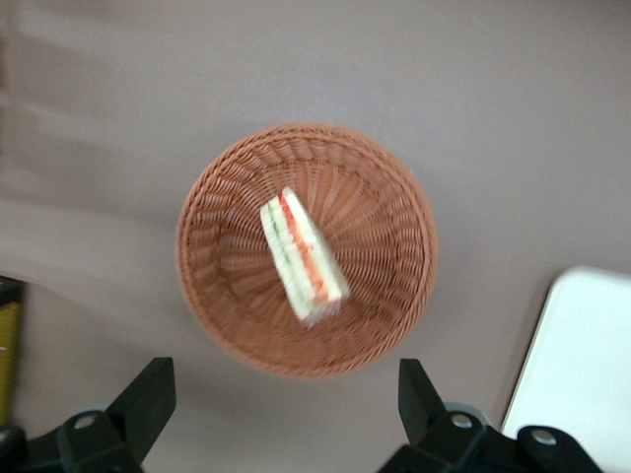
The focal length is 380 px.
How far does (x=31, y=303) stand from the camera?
1.648 feet

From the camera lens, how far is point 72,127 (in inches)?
18.08

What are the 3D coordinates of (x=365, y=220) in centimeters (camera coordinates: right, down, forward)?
(5.6, -2.6, 45.9)

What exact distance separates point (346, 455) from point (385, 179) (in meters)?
0.390

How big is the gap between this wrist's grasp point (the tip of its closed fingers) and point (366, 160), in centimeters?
29.4

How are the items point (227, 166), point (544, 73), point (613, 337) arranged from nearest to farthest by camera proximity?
point (227, 166), point (544, 73), point (613, 337)

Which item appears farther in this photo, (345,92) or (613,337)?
(613,337)

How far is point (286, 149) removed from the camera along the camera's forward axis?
1.388ft

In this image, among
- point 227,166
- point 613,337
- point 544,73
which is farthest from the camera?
point 613,337

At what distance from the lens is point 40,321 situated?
50.7 cm

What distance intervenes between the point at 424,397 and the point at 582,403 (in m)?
0.541

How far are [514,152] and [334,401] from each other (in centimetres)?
39.5

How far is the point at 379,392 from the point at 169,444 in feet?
1.006

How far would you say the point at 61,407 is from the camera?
530 millimetres

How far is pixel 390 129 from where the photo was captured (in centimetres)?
45.4

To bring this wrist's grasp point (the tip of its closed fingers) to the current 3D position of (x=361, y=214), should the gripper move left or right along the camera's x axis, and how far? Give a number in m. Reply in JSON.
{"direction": "right", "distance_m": 0.064}

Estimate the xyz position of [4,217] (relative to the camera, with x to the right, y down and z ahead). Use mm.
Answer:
(-397, -31, 481)

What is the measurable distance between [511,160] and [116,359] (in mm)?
571

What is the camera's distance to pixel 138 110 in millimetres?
454

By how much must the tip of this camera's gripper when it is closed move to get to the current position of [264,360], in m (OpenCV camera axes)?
(-0.052, 0.090, 0.295)

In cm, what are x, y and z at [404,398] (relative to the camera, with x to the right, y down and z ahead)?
(3.1, 5.6, 13.6)

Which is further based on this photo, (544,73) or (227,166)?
(544,73)

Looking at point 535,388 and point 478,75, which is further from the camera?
point 535,388

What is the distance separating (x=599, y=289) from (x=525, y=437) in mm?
494

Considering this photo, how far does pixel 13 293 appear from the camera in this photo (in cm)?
48.2

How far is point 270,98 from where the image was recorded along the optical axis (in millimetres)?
449

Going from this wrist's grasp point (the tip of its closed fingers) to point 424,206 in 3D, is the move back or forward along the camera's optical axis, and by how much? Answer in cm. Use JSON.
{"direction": "forward", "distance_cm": 24.6}
